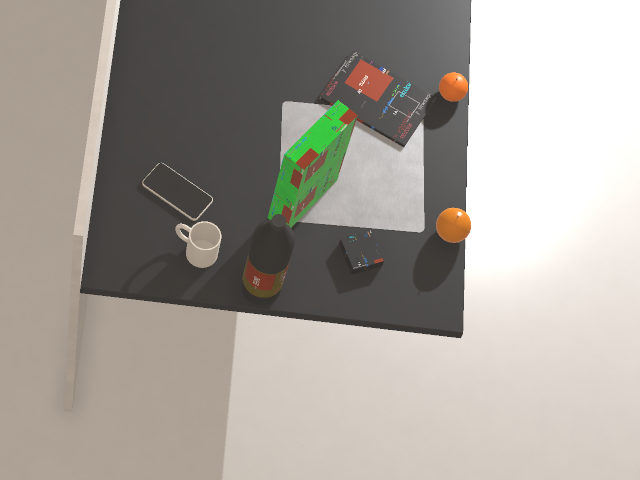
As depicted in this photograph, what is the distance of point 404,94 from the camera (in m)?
4.09

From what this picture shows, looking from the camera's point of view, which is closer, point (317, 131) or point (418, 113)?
point (317, 131)

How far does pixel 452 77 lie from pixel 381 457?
1.00m

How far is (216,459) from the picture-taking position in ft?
14.28

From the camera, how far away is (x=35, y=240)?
455.3cm

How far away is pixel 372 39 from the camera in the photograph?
415.8cm

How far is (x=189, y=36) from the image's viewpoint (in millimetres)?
4085

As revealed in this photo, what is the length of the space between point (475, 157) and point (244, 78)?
1.03m

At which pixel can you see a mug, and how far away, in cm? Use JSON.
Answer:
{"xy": [201, 243], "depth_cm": 383.7}

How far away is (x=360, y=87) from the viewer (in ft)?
13.38

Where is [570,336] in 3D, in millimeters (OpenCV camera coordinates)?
(665, 256, 4656)

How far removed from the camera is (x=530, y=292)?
469.9 cm

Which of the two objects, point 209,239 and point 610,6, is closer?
point 209,239

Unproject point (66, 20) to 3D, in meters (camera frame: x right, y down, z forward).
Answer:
(-0.705, -0.610, 4.877)

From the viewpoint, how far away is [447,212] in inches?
153.30

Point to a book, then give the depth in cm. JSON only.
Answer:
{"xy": [378, 98], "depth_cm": 407.2}

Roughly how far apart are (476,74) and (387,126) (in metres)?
1.02

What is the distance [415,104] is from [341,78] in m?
0.18

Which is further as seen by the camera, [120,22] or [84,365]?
[84,365]
